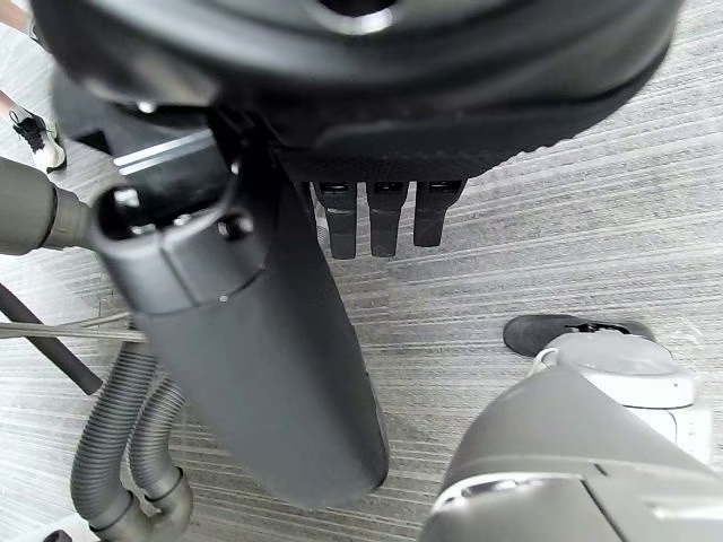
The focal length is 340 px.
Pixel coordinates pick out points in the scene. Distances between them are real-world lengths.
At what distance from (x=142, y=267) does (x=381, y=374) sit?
640mm

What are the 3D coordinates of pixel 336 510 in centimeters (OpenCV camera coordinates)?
(-6.0, 47.0, 67.0)

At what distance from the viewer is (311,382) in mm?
71

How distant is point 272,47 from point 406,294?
617mm

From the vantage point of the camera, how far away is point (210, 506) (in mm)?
778

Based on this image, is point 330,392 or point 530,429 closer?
point 330,392

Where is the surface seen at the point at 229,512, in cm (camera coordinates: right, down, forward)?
(-30.6, 53.4, 75.5)

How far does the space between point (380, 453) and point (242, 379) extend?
51mm

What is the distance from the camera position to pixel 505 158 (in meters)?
0.070

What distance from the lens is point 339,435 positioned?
0.262 feet

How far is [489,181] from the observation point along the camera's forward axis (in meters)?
0.599

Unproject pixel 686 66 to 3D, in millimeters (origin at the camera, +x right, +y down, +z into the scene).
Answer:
(487, -317, 499)

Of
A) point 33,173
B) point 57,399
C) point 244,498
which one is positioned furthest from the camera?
point 57,399

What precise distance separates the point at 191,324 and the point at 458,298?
23.10 inches

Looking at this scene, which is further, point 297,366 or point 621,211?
point 621,211

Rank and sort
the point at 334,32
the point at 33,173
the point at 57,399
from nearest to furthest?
the point at 334,32, the point at 33,173, the point at 57,399

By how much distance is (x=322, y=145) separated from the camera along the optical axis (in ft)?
0.198

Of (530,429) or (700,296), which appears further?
(700,296)

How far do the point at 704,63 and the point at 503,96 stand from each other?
72.0 centimetres

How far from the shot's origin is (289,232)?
0.209 feet

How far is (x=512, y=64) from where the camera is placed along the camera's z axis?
4.5cm

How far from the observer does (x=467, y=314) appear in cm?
60.2

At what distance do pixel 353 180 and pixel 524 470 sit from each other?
0.100 meters
